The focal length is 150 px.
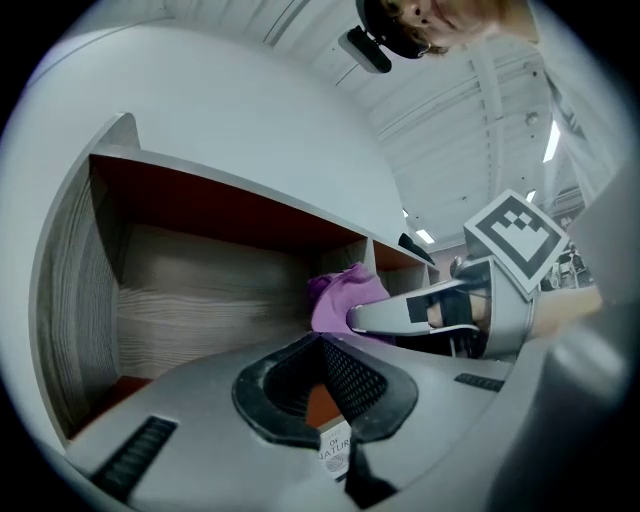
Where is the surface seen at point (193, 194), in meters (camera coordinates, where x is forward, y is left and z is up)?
(0.102, 0.107, 0.053)

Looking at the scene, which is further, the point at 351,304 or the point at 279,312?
the point at 279,312

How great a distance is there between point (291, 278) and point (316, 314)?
5.00 inches

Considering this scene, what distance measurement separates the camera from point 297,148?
358mm

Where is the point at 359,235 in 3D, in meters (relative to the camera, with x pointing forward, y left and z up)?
(0.194, -0.053, 0.028)

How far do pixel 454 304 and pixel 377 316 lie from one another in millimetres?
59

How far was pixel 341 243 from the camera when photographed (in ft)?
0.727

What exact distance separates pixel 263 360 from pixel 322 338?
47 mm

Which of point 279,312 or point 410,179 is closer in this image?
point 279,312

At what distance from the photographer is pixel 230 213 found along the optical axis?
0.136m

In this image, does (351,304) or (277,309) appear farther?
(277,309)

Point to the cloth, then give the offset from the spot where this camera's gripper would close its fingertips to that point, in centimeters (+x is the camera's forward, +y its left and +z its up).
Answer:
[340, 295], offset (4.9, -1.5, 1.2)

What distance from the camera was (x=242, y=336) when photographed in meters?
0.191

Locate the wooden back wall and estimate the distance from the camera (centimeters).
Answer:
[201,291], 17.2 centimeters

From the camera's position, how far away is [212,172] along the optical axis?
91 mm

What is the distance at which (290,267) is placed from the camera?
0.270 metres

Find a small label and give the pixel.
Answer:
[335,455]

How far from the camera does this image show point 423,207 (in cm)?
263.3

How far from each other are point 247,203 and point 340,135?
2.158 feet

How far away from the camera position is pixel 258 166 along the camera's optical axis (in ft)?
0.897
